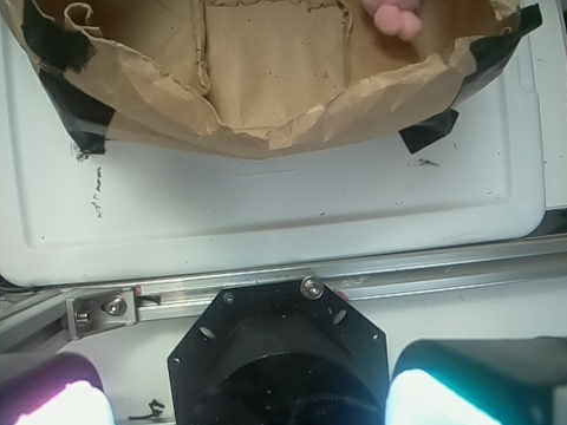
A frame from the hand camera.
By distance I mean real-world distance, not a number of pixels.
> Measure the straight-line distance from the spot at 241,40 to the spot at 487,111.
19.1 cm
> How far is it from the spot at 212,6 over to the spot at 513,138?
24.5 cm
> What distance is there between the spot at 360,130 and the spot at 558,60?
23.5 cm
> I want to know how far the spot at 212,6 is from the camera.
28.2 cm
> What's the camera depth reading for the spot at 513,138?
31.0 cm
> Depth estimate for the spot at 533,172, please.
31.0 cm
> What's the camera's distance to the spot at 487,111?
31.0 cm
> Can you tell me whether the spot at 360,130 or the spot at 241,40 is closer to the camera?
The spot at 360,130
